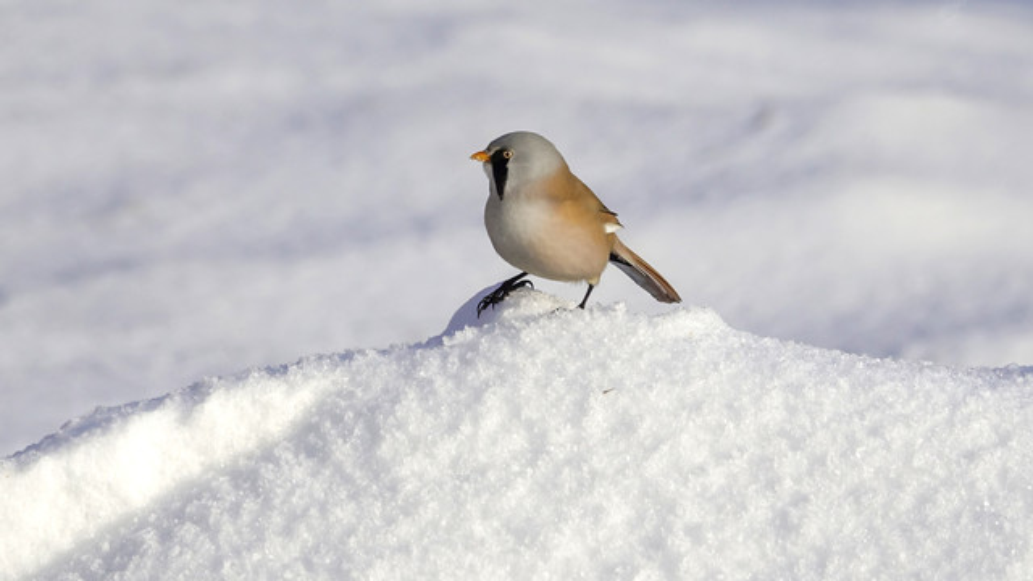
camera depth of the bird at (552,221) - 0.821 m
